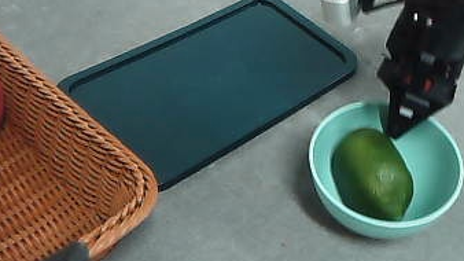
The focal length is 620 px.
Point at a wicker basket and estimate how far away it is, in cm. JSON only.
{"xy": [70, 184], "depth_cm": 49.5}
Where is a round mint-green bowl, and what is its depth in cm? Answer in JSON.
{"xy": [427, 147], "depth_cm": 51.9}
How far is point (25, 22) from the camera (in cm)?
65.5
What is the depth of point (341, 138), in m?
0.529
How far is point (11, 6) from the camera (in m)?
0.672
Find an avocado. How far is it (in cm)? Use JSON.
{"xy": [369, 171], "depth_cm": 48.8}
